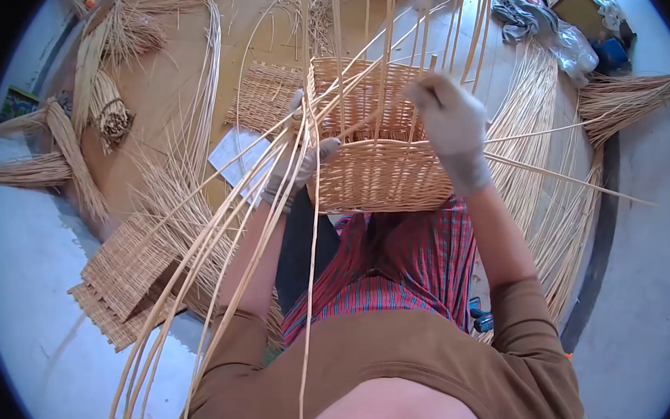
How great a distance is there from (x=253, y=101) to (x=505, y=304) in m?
1.005

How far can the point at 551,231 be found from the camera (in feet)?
2.766

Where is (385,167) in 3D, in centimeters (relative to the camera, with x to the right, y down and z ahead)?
(9.2, -7.7, 43.1)

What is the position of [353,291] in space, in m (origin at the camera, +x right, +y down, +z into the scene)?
(0.038, 0.172, 0.491)

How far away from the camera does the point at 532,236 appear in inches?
33.56

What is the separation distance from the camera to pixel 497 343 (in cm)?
22.1

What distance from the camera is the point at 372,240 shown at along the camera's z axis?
0.762 m

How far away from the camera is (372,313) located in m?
0.277

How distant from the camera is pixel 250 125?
0.880 metres

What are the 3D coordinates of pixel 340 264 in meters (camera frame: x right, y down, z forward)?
(0.011, 0.119, 0.515)

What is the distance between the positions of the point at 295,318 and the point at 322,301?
0.074m

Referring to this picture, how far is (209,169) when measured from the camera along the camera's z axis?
873 mm

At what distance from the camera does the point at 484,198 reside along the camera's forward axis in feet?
0.850

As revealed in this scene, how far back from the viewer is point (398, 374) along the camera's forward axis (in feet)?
0.588
